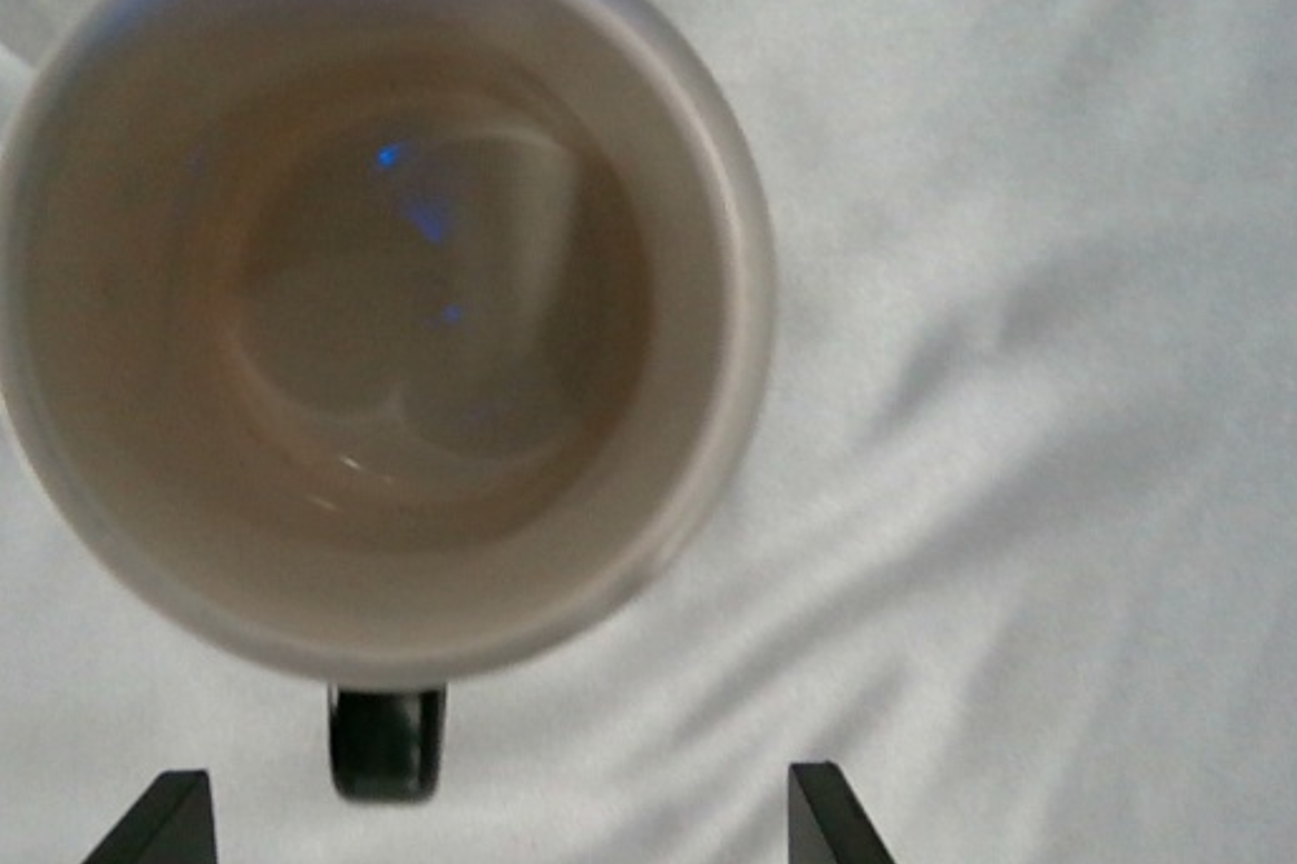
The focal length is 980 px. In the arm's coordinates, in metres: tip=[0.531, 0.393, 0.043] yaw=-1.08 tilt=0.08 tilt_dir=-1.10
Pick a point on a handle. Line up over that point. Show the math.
Handle: at (386, 746)
Where the gripper would land: (497, 675)
Error right in the image ~ -0.019 m
Error up in the image ~ 0.007 m (measured in the arm's xy plane; from this camera angle, the point appears below the landing spot)
Image right, in the arm's axes = (cos(yaw), sin(yaw)) = (cos(-1.08), sin(-1.08)) = (0.471, -0.882)
Image up, in the arm's axes = (-sin(yaw), cos(yaw)) = (0.882, 0.471)
Move = error right * image right + error up * image up = -0.019 * (0.471, -0.882) + 0.007 * (0.882, 0.471) = (-0.003, 0.020) m
New position = tip + move = (0.531, 0.393) + (-0.003, 0.020) = (0.528, 0.413) m
Length of the move = sqrt((-0.003)**2 + 0.020**2) = 0.02022 m
Lined up already (within 0.02 m)? 0.02022 >= 0.02, so no
